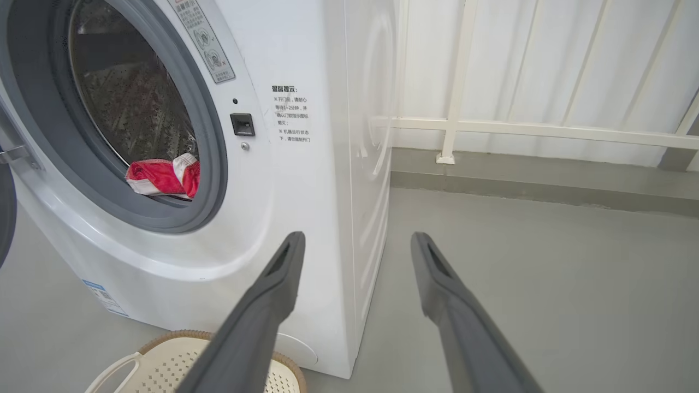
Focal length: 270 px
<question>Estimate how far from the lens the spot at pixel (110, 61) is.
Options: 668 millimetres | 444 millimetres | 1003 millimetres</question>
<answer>444 millimetres</answer>
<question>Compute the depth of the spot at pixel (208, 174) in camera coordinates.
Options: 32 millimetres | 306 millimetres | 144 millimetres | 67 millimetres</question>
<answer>306 millimetres</answer>
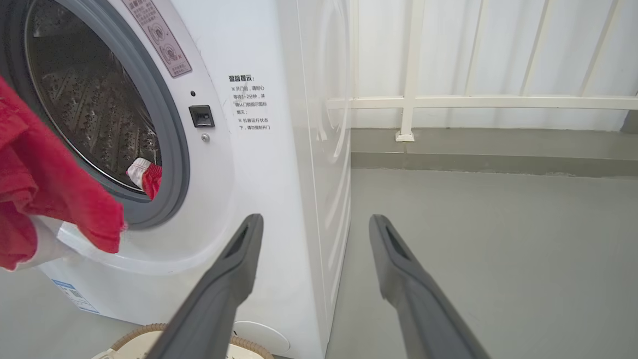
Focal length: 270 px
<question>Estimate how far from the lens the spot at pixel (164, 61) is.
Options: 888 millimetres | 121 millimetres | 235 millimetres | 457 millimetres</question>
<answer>235 millimetres</answer>
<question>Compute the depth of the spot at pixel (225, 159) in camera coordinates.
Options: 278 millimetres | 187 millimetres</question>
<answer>278 millimetres</answer>
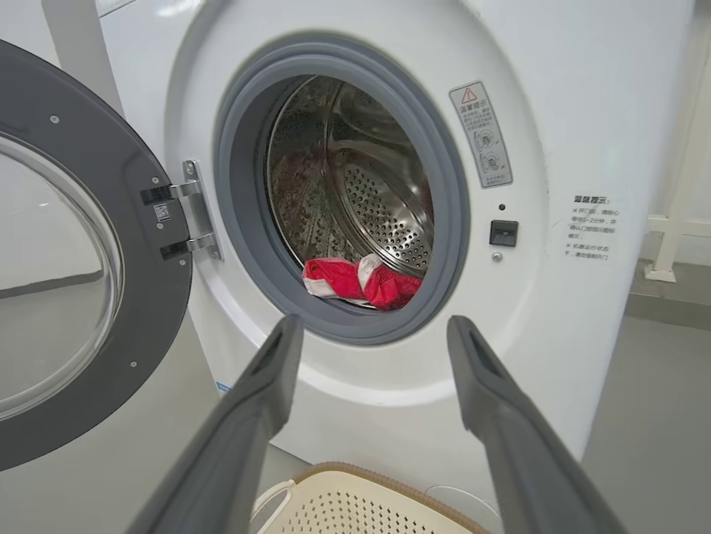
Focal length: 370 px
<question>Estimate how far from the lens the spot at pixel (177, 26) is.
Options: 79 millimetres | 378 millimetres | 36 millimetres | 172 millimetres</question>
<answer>378 millimetres</answer>
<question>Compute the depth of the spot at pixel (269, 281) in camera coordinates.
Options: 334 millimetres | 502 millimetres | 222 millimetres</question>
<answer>502 millimetres</answer>
